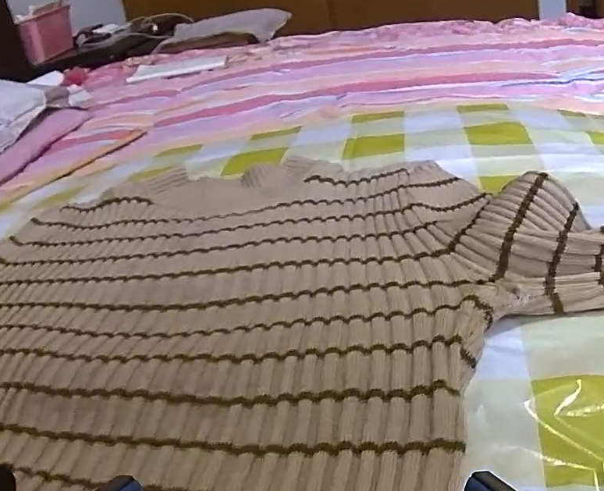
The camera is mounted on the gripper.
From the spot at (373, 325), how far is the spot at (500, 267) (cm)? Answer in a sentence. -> Taking depth into account, the spot at (373, 325) and the spot at (500, 267) are 7.9 cm apart.
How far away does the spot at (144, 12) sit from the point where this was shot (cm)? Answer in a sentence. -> The camera sees the spot at (144, 12) at a depth of 229.8 cm.
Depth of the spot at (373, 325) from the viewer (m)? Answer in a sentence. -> In this image, the depth of the spot at (373, 325) is roughly 0.281 m.
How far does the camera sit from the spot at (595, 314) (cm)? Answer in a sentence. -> The spot at (595, 314) sits 27.5 cm from the camera.
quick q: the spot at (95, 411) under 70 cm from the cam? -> Yep
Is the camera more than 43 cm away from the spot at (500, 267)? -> Nope
